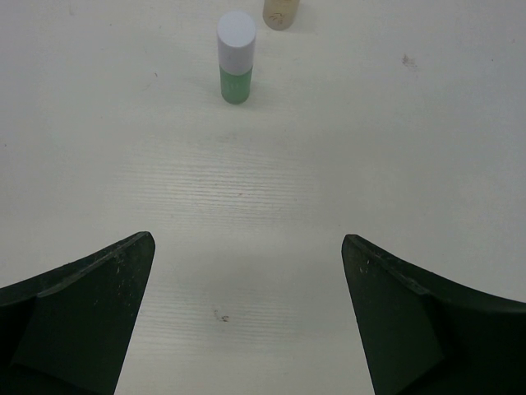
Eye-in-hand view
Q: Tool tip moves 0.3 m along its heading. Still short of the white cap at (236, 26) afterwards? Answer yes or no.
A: no
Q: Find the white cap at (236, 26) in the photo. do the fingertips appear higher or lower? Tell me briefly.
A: The fingertips are lower in the photo.
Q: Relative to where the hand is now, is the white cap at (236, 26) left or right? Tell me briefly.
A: The lateral correction needed for the white cap at (236, 26) is to the left.
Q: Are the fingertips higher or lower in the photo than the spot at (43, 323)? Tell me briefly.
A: The fingertips are higher in the photo.
